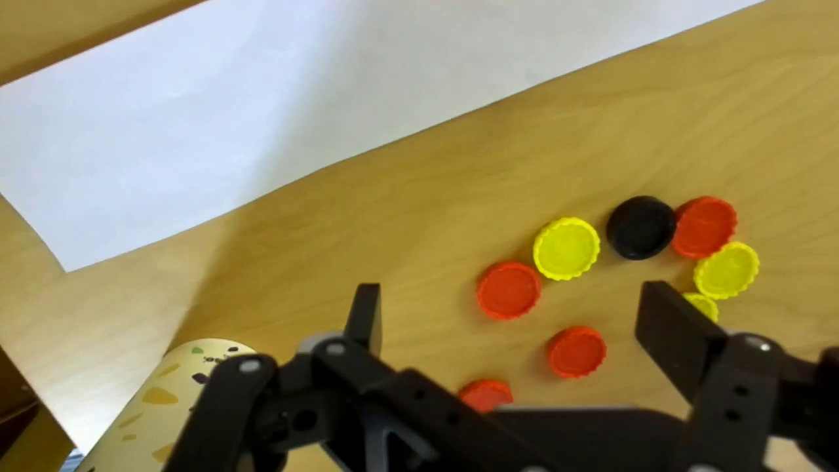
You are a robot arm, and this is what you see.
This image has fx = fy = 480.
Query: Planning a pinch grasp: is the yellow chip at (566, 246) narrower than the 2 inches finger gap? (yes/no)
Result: Yes
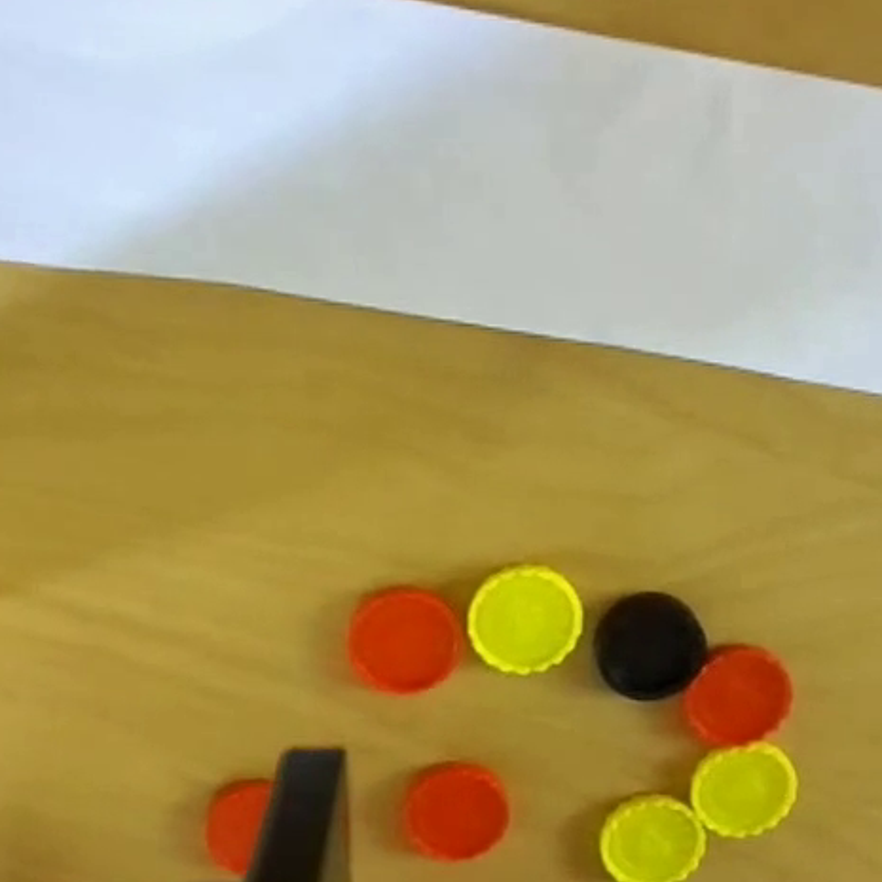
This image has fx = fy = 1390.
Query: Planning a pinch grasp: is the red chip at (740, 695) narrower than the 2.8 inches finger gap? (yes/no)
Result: Yes
